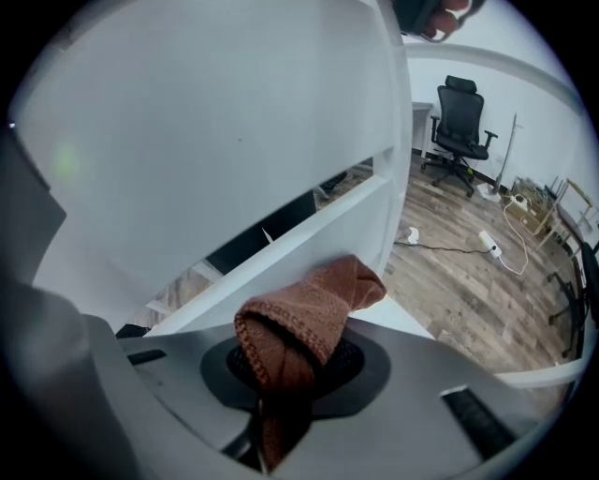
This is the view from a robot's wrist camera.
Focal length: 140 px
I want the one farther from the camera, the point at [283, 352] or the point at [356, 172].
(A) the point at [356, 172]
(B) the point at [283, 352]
A
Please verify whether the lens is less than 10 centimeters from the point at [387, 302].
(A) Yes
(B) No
B
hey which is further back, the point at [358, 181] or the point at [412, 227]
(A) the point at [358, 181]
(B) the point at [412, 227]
A
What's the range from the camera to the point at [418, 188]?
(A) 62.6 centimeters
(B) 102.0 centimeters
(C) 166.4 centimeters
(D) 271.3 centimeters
B
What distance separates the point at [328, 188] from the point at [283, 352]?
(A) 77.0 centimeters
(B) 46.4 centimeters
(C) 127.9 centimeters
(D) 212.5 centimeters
C
